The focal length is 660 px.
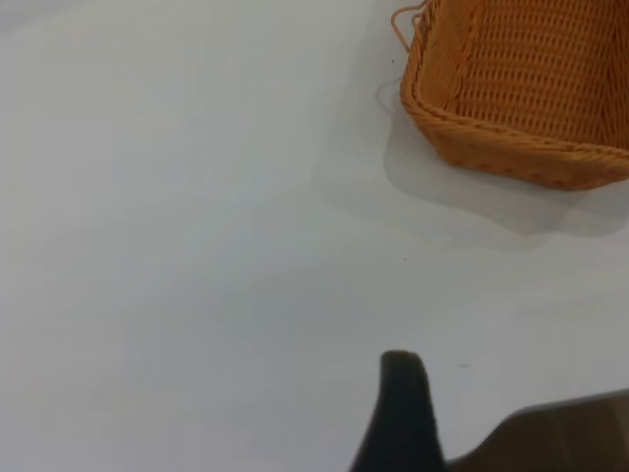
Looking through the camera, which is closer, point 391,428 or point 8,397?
point 391,428

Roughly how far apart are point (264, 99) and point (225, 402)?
0.894 ft

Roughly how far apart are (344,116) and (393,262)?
0.490 ft

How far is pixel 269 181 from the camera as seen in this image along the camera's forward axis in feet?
1.79

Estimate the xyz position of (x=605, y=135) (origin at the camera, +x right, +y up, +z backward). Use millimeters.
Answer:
(232, 80, -527)

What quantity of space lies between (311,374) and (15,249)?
0.26 m

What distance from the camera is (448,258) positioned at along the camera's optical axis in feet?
1.61

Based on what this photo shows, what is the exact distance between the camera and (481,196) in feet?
1.69

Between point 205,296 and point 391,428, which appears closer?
point 391,428

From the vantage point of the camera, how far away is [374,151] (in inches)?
21.69

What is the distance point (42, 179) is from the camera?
56.7cm

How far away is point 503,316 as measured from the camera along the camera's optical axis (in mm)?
463

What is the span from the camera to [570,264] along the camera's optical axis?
18.83 inches

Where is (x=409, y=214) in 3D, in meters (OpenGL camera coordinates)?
(0.075, 0.017, -0.516)

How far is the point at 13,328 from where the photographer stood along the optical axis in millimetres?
504

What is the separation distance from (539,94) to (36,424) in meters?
0.47

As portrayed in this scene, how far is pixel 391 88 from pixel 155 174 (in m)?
0.22

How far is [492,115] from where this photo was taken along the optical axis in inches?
21.74

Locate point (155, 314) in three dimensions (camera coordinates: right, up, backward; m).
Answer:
(-0.119, -0.059, -0.497)

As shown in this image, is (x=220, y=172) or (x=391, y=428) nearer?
(x=391, y=428)

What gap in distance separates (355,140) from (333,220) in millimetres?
81
